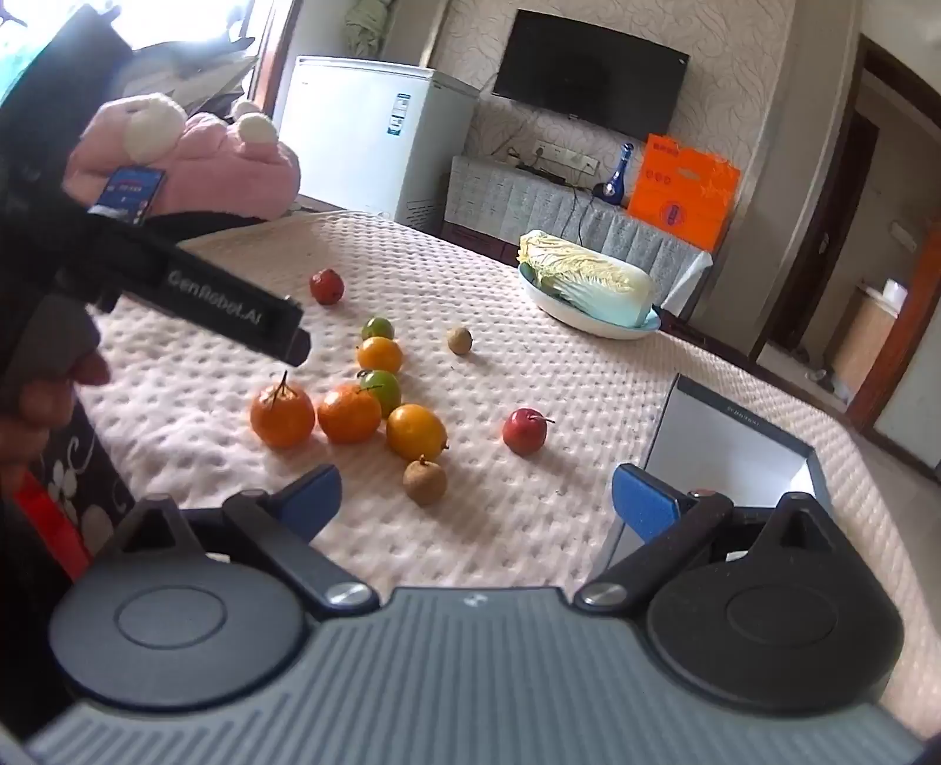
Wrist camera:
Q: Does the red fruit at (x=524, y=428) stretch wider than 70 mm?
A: No
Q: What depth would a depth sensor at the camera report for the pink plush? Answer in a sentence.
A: Judging by eye, the pink plush is 448 mm from the camera.
